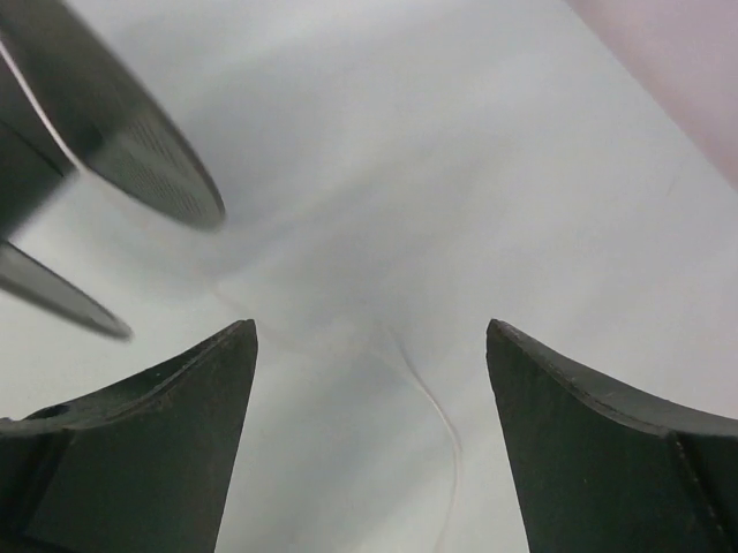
At what distance from the camera does the surface at 179,235 appear?
A) 2.720 m B) 1.360 m C) 0.680 m D) 0.340 m
D)

How far does the surface at 399,209 sit from the surface at 179,235?
A) 0.173 m B) 0.571 m C) 0.257 m D) 0.383 m
A)

Please compute the straight-line distance between the surface at 4,242 and the surface at 529,478.
A) 0.120 m B) 0.070 m C) 0.204 m
C)

